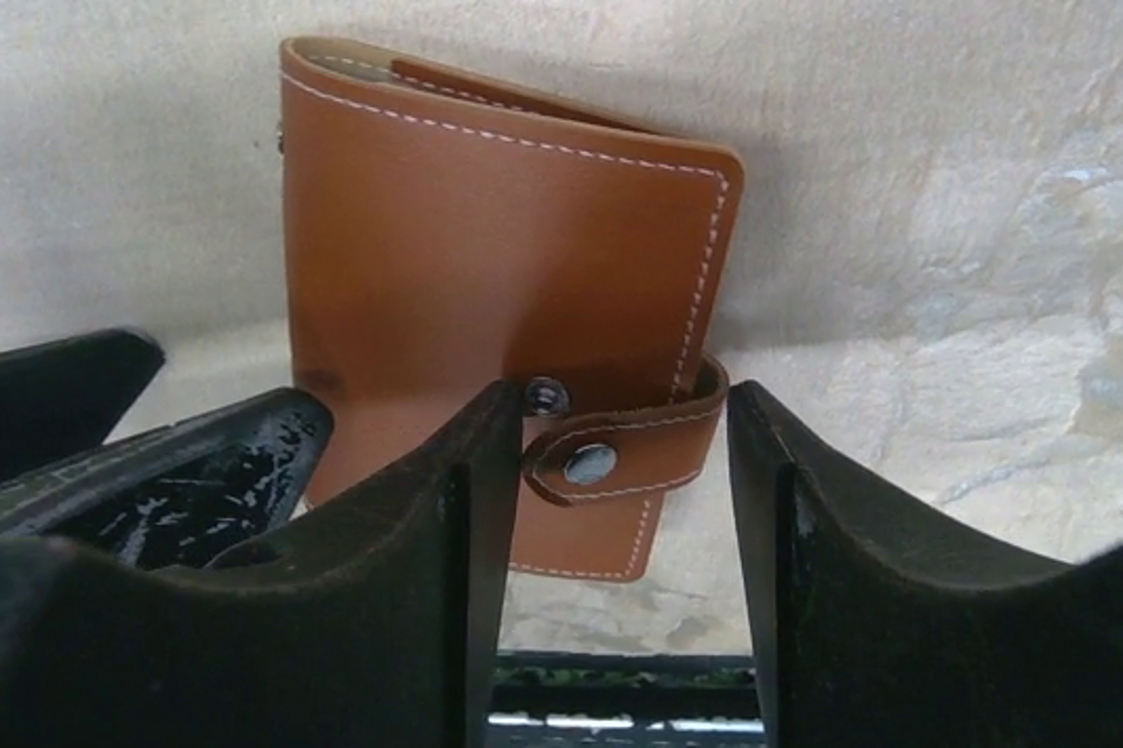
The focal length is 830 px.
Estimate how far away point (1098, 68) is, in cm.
12.4
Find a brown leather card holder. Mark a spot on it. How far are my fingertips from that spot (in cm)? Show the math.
Where the fingertips would meet: at (625, 400), depth ≈ 15.0 cm
Brown leather card holder: at (487, 228), depth ≈ 13.1 cm
Ahead = object depth - fingertip depth = 13.1 - 15.0 = -1.9 cm
Right of the fingertips ≈ -2.2 cm
Down from the fingertips ≈ -2.9 cm
Straight-line distance = √(ahead² + right² + down²) = √((-1.9)² + (-2.2)² + (-2.9)²) = 4.1 cm
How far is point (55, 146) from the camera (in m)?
0.160
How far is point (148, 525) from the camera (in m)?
0.121
